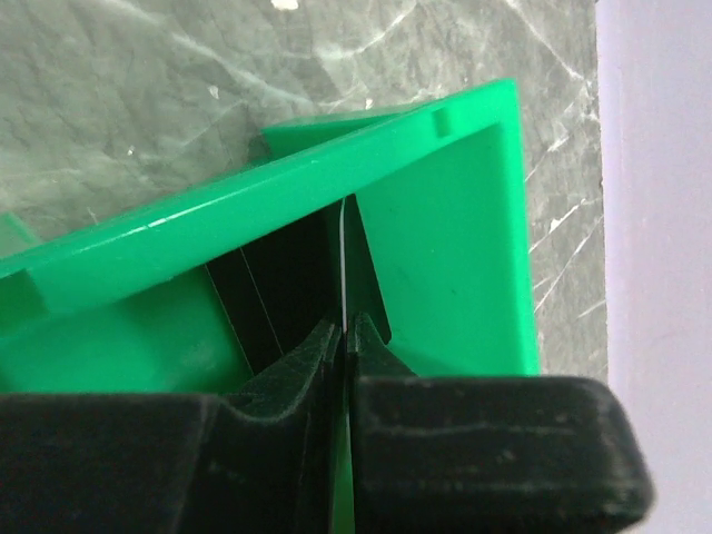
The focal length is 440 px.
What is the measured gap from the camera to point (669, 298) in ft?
1.331

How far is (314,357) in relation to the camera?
10.1 cm

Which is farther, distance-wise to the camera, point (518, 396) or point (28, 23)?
point (28, 23)

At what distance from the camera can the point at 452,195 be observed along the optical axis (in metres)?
0.142

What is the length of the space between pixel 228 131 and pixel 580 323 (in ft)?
1.178

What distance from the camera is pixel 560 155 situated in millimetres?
318

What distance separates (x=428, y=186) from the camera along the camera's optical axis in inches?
5.83

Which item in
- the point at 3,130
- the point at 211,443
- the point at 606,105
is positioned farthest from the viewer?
the point at 606,105

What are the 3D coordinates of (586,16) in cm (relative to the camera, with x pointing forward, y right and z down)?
(31.3, 16.1, -18.0)

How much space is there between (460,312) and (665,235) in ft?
1.042

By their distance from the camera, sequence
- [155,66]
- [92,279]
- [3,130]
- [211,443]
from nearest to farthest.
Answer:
[211,443]
[92,279]
[3,130]
[155,66]

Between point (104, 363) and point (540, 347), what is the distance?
307mm

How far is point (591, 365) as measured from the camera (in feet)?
1.415

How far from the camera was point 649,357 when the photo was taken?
0.450 meters

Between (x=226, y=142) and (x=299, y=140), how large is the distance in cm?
2.8

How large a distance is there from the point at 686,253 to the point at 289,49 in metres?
0.382

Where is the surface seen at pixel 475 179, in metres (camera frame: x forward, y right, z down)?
(0.133, 0.034, -0.026)

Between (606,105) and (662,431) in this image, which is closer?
(606,105)

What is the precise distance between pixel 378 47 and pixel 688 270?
1.164ft

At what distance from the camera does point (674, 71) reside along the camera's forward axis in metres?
0.323

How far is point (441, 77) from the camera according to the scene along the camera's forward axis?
21.9cm

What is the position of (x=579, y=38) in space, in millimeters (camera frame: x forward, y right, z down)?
(311, 154, -162)

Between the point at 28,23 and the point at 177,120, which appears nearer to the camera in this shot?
the point at 28,23
